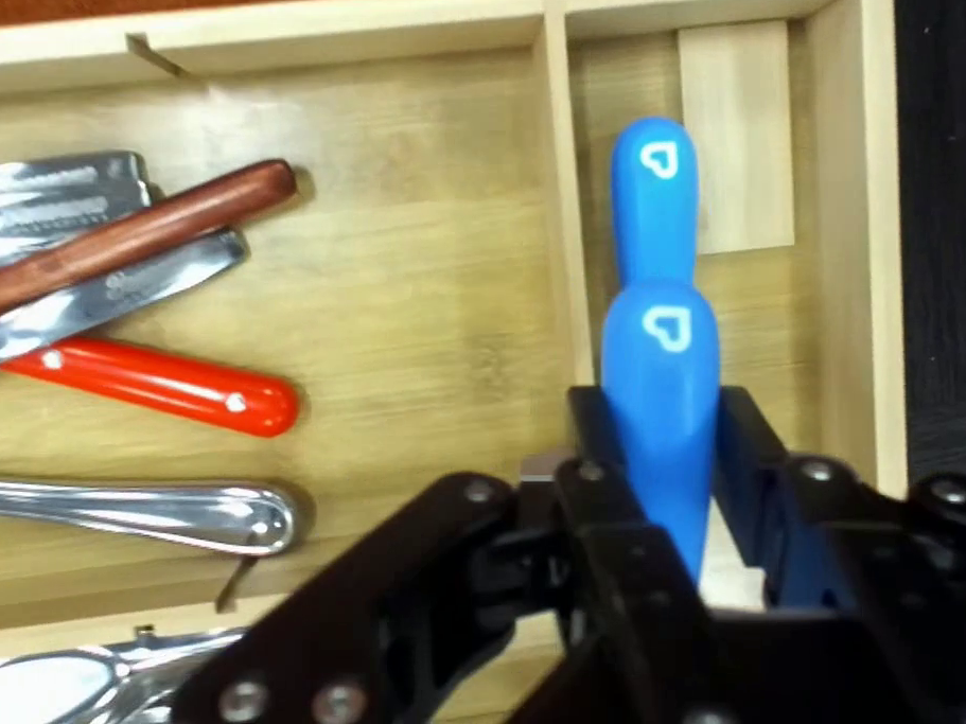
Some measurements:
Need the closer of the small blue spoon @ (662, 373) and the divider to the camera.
Going with the small blue spoon.
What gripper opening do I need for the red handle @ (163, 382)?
That'd be about 0.7 in.
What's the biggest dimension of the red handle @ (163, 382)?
My estimate is 3.0 in.
